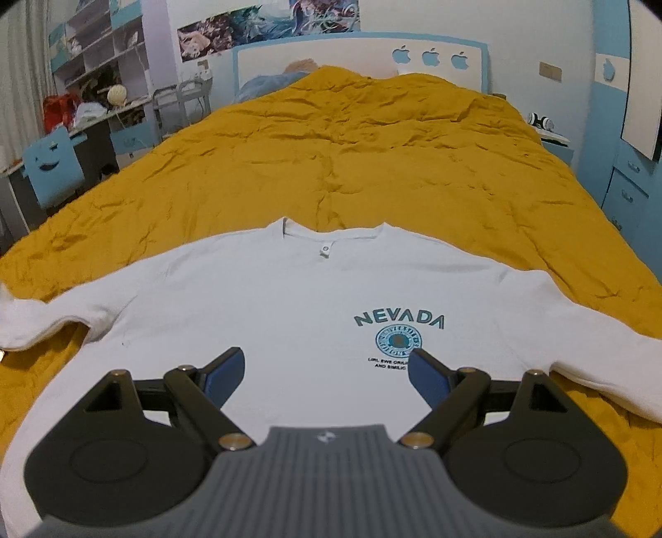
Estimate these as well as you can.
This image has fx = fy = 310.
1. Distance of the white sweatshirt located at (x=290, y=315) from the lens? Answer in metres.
The camera is 0.337 meters from the white sweatshirt located at (x=290, y=315).
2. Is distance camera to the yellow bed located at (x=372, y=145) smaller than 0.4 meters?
no
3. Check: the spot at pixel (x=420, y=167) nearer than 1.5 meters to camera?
yes
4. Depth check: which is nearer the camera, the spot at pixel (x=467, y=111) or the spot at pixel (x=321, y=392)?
The nearer one is the spot at pixel (x=321, y=392).
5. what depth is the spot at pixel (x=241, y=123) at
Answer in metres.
The spot at pixel (x=241, y=123) sits about 1.125 meters away.
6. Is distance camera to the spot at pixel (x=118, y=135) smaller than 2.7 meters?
yes
